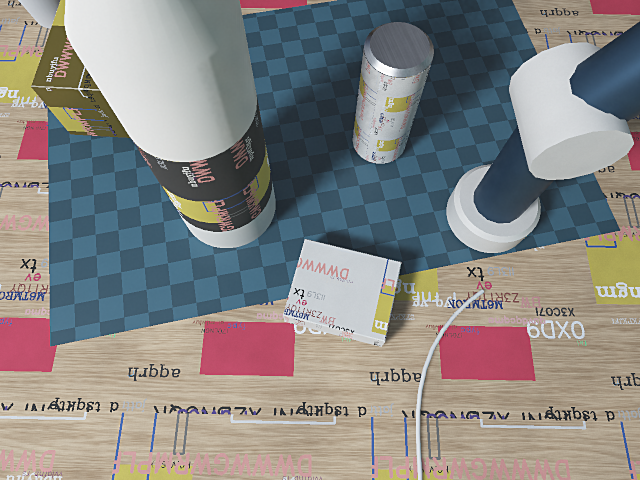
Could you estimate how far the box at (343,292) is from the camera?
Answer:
40.4 cm.
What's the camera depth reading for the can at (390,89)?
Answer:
37.2 cm.
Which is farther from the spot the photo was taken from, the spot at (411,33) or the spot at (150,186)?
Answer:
The spot at (150,186).
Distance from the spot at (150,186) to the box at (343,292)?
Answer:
21.7 cm.
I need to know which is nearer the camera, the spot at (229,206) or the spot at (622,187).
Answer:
The spot at (229,206).
